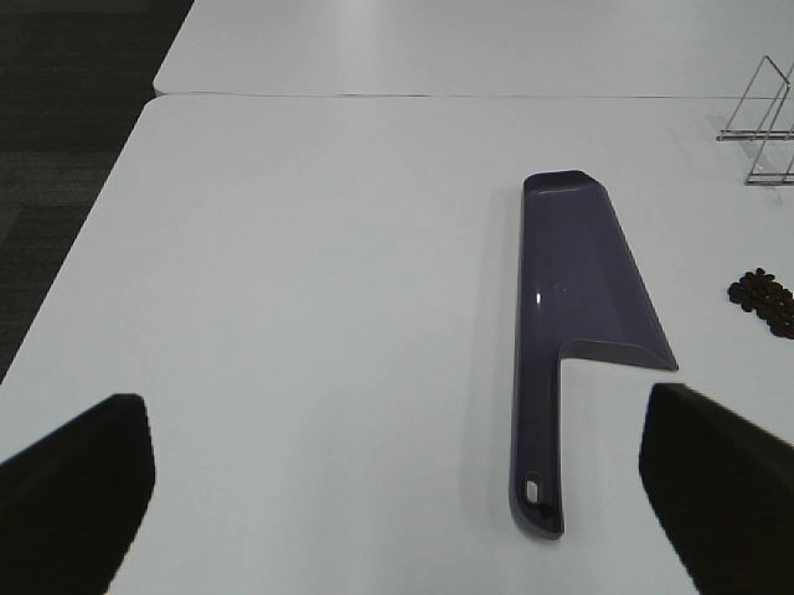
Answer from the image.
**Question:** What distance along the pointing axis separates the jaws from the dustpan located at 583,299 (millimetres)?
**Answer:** 371 millimetres

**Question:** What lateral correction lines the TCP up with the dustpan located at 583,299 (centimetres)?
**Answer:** right by 16.4 centimetres

